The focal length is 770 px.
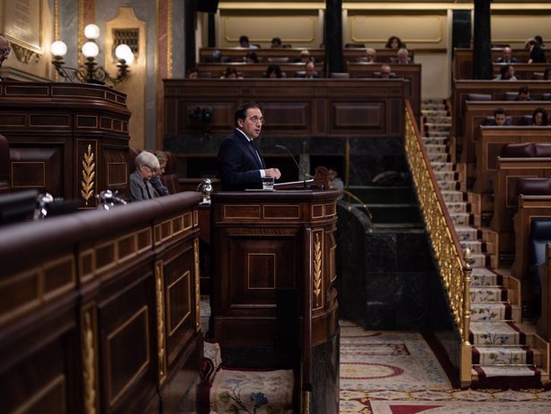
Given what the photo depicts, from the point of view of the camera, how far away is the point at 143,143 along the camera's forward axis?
10097mm

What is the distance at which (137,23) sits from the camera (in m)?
10.4

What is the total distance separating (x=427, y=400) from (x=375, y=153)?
440 centimetres

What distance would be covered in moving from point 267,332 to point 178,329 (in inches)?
44.9

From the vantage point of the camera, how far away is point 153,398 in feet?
7.42

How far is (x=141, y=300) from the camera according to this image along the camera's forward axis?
221cm

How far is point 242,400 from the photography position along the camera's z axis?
3.56 meters

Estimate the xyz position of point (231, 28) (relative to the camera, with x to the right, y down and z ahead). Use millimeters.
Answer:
(-896, -3629, 15607)

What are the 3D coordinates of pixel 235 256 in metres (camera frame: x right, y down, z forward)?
(-0.20, 0.25, 3.94)

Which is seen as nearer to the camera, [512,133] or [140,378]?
[140,378]

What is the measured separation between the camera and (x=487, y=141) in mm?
7623

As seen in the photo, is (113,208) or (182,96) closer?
(113,208)

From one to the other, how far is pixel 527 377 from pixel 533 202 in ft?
4.86

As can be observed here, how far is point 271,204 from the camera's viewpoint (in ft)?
12.8

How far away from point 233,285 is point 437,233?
11.6 feet

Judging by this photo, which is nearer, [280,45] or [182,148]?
[182,148]

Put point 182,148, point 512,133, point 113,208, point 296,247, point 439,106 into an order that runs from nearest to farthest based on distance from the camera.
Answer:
point 113,208 → point 296,247 → point 512,133 → point 182,148 → point 439,106

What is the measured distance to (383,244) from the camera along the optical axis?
7.69 meters

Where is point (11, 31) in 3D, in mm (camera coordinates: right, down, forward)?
(-2715, -1806, 7879)

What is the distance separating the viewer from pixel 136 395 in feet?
7.00

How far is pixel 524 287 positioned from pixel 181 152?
4.64 meters

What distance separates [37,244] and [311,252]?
2653 mm

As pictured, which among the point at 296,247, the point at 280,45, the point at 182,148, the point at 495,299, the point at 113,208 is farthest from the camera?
the point at 280,45
